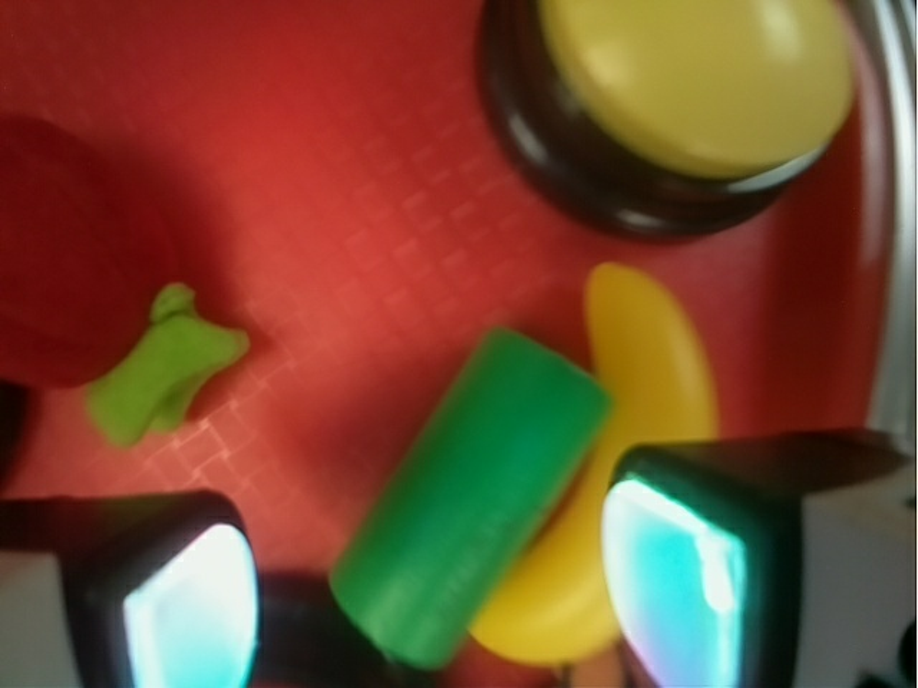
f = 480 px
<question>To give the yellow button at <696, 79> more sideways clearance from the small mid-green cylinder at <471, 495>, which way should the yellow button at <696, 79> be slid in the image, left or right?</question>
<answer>Right</answer>
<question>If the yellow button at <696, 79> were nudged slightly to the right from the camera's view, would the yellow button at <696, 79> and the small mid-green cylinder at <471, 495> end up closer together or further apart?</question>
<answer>Further apart</answer>
